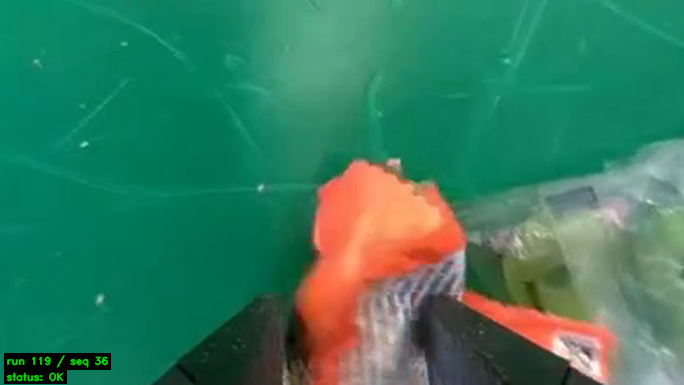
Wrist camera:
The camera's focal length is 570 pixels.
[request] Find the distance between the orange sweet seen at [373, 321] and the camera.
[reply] Looks like 0.100 meters.
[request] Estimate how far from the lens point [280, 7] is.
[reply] The depth is 0.100 meters.
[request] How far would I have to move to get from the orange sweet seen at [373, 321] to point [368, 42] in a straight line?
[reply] Just about 0.050 meters.
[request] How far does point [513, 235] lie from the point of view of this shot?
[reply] I'd estimate 0.117 meters.
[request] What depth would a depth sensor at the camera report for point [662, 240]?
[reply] 0.124 meters or so.
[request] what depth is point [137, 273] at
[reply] It's 0.105 meters away.
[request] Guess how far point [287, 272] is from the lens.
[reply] Approximately 0.112 meters.
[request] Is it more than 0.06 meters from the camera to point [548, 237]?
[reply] Yes.
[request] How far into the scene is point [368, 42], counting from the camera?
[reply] Estimated at 0.105 meters.
